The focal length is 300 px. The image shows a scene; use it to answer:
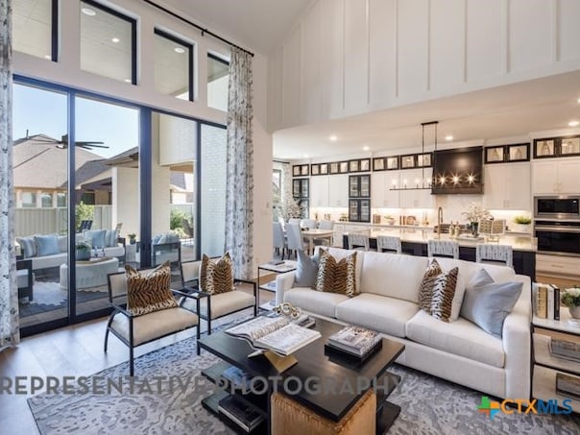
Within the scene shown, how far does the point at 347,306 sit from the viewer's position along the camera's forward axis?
3.13 metres

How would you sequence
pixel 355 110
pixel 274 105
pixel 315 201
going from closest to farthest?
pixel 355 110
pixel 274 105
pixel 315 201

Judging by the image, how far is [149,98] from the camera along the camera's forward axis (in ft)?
14.3

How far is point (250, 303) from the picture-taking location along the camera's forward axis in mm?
3519

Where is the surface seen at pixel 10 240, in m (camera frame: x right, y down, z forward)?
(-2.91, 0.24, 3.10)

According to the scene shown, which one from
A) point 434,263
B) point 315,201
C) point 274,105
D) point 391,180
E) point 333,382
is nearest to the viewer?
point 333,382

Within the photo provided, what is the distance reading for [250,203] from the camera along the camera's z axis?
579 centimetres

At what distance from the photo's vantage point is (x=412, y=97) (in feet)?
14.7

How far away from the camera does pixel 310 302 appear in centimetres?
343

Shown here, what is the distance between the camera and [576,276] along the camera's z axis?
232 inches

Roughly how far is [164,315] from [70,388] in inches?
34.1

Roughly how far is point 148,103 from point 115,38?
3.00 feet

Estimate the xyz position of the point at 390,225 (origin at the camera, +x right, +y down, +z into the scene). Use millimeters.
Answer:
(2788, 214, 8509)

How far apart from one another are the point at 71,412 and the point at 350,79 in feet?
17.7

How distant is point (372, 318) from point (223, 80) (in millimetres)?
4886

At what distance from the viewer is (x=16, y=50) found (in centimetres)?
324

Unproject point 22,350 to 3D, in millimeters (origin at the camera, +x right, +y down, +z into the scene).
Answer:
(-2709, 1352, 3024)

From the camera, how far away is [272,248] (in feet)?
21.2

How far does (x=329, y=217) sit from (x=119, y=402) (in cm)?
833

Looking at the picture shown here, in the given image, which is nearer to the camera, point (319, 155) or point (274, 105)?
point (274, 105)

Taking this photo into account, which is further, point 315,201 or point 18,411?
point 315,201

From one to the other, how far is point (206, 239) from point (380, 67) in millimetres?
4065
